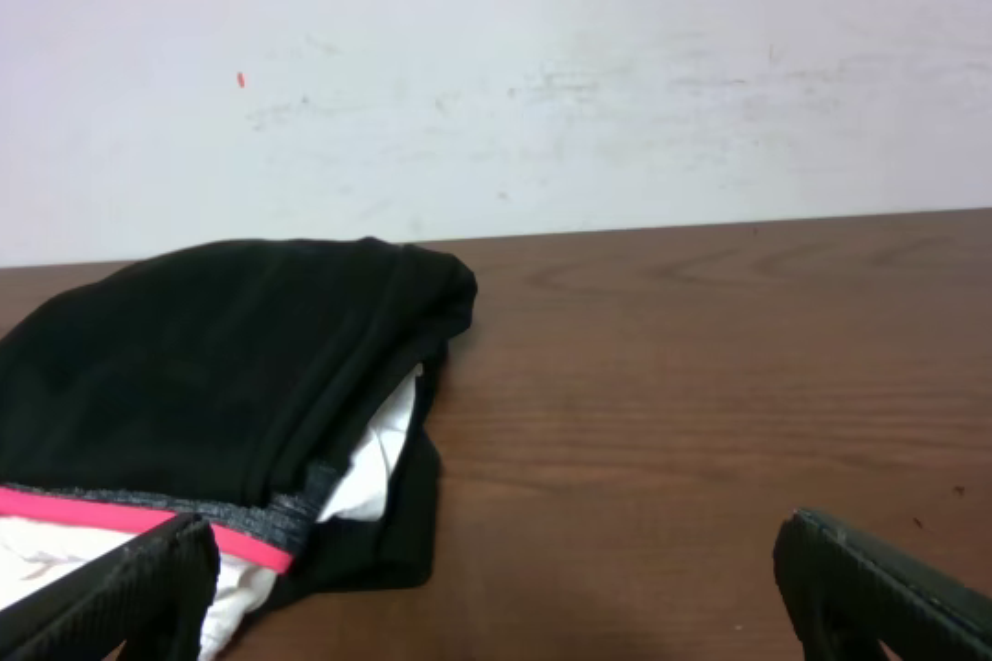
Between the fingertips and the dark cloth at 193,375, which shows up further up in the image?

the dark cloth at 193,375

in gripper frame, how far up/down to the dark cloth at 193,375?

down: 6.2 cm

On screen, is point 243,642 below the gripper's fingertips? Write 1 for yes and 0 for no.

1

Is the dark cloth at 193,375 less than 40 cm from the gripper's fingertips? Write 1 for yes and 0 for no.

1

